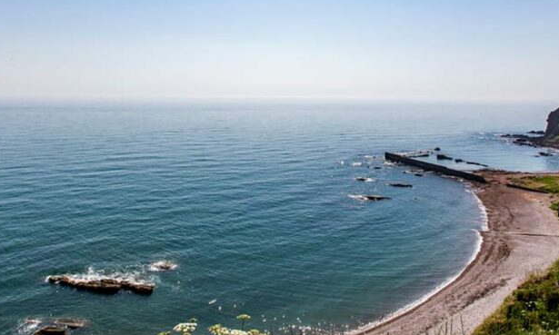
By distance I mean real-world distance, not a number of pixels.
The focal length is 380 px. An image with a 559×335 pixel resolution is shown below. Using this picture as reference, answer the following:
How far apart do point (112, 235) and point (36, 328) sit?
15523 millimetres

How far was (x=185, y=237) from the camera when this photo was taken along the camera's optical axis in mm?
42291

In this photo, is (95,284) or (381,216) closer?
(95,284)

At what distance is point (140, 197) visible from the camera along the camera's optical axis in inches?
2185

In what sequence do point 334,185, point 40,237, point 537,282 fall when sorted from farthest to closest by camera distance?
1. point 334,185
2. point 40,237
3. point 537,282

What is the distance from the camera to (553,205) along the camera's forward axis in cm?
5732

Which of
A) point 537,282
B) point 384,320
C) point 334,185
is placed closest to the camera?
point 537,282

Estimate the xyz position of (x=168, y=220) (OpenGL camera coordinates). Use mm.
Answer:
(-13777, -6472, -47285)

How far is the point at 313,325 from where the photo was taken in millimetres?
28628

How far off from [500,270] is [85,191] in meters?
54.3

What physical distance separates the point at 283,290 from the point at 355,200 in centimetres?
3060

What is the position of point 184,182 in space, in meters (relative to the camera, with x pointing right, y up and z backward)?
(-16.40, -2.46, -65.61)

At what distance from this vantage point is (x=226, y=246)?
4051cm

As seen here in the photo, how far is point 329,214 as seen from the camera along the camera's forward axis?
5307cm

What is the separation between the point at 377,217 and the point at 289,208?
1210 centimetres

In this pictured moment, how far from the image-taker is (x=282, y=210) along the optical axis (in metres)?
53.2

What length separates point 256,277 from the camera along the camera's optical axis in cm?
3460

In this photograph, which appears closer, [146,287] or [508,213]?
[146,287]

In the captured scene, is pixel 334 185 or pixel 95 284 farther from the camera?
pixel 334 185

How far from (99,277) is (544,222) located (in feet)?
174

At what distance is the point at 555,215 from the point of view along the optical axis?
175 feet

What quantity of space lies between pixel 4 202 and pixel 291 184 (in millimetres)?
42097

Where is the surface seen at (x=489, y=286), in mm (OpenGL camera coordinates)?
(18530, -10481, -34795)
